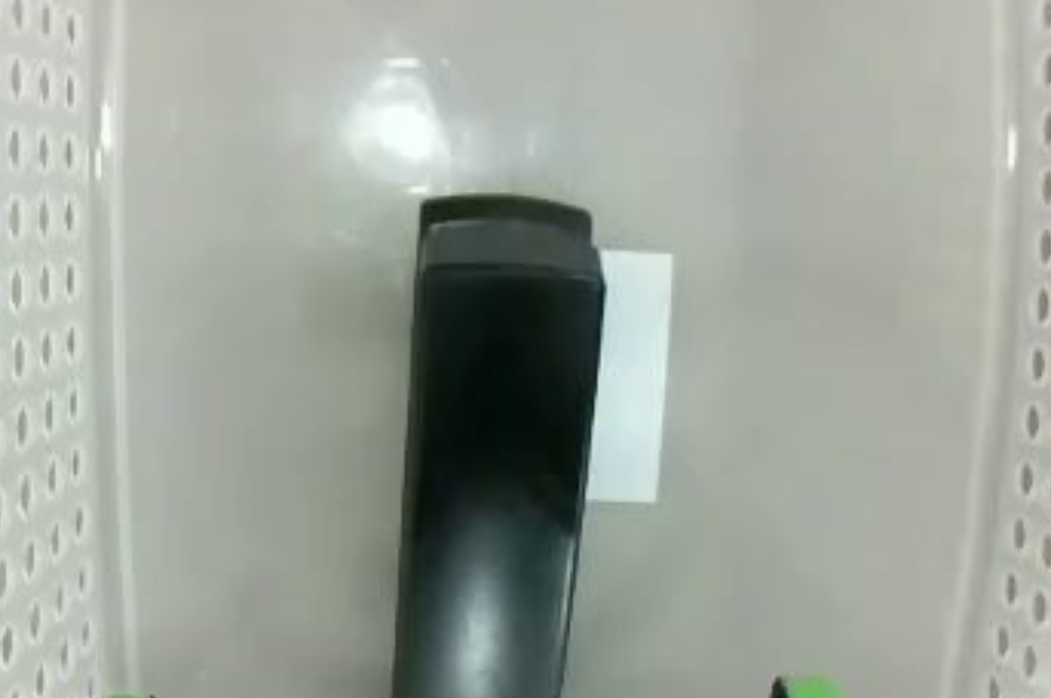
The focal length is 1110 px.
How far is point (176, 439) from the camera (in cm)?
22.3
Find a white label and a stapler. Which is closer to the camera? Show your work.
White label: pixel (635, 378), depth ≈ 21.9 cm
Stapler: pixel (494, 512), depth ≈ 17.3 cm
Depths: 17.3 < 21.9
Closer: stapler
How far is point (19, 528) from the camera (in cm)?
18.4
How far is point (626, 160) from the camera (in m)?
0.212
